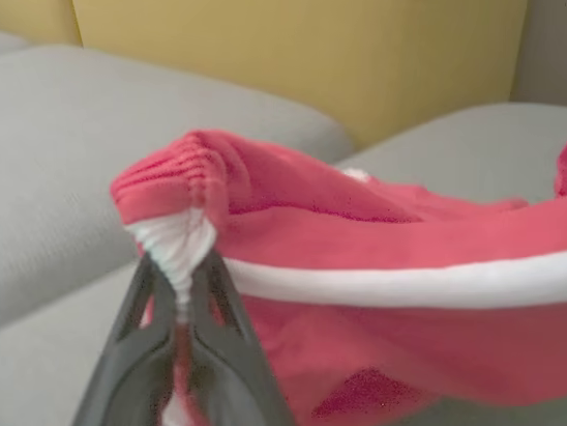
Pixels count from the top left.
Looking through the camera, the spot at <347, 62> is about 30 inches away.
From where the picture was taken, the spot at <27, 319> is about 13 inches away.
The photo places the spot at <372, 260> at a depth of 5 inches.
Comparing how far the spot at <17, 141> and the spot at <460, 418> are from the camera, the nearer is the spot at <460, 418>.
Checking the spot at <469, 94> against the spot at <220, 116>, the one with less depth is the spot at <220, 116>.
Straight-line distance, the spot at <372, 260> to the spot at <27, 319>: 12 inches.
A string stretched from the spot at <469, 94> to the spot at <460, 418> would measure 26 inches.
